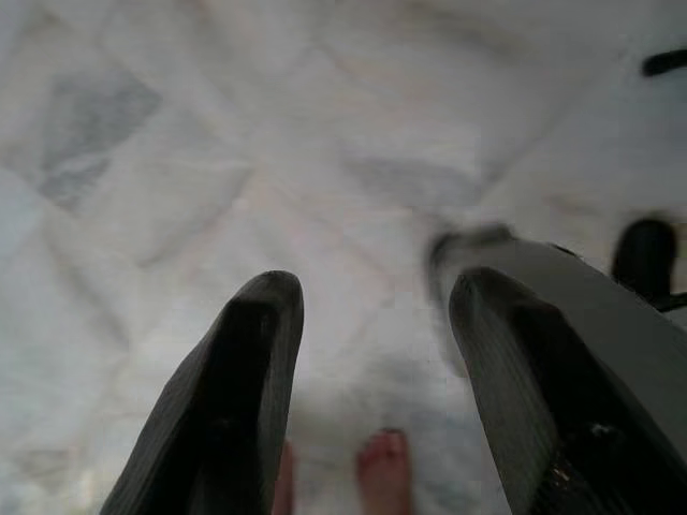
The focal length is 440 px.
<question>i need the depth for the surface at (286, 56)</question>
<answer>~602 millimetres</answer>
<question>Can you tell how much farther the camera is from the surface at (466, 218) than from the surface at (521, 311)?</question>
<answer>~524 millimetres</answer>
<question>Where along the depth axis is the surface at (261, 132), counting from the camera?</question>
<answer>~623 millimetres</answer>
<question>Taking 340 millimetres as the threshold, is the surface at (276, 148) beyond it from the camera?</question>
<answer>Yes</answer>
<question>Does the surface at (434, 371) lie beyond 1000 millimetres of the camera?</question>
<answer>No</answer>
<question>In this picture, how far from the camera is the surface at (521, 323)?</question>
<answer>~71 millimetres</answer>
